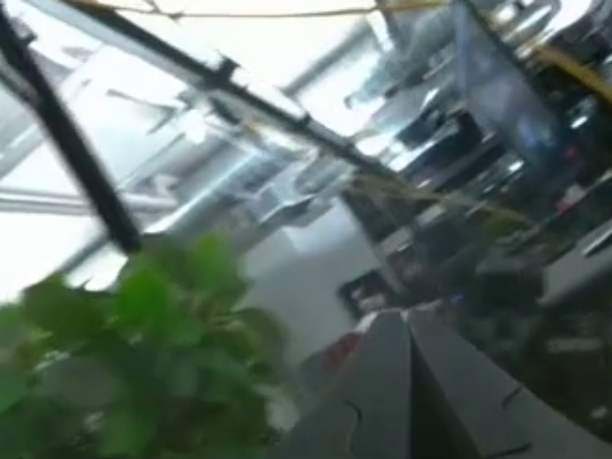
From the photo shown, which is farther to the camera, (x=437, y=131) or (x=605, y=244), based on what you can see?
(x=437, y=131)

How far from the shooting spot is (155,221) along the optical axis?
15.786ft

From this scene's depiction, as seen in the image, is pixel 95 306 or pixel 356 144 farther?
pixel 356 144

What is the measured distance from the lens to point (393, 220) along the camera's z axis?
4.747 meters

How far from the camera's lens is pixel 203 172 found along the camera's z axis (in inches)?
192.26

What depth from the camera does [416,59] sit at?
15.812 feet

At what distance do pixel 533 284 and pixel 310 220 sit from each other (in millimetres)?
4227

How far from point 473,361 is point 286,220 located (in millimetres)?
4795

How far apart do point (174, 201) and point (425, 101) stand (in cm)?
211.8

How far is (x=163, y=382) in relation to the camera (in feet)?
1.052

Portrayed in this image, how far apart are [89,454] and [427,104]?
4.768m

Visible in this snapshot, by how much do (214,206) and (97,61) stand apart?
192.7 cm

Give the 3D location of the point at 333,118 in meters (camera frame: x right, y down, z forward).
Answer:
(0.226, -0.877, 4.830)

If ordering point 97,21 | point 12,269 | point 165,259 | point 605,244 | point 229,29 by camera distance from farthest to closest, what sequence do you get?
point 12,269, point 229,29, point 97,21, point 605,244, point 165,259

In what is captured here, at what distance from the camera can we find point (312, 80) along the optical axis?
4.698 metres

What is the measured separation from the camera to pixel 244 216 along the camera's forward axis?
493.1cm

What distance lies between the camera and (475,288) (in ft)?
2.101

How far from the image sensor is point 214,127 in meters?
4.636

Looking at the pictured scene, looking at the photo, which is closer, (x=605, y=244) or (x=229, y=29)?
(x=605, y=244)

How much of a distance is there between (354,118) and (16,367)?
4682mm

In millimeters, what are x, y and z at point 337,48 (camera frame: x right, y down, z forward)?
(237, -1325, 4477)

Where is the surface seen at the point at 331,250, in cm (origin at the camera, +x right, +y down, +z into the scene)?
(21.1, 16.2, 481.7)

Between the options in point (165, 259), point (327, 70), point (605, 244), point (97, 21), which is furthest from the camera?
point (327, 70)
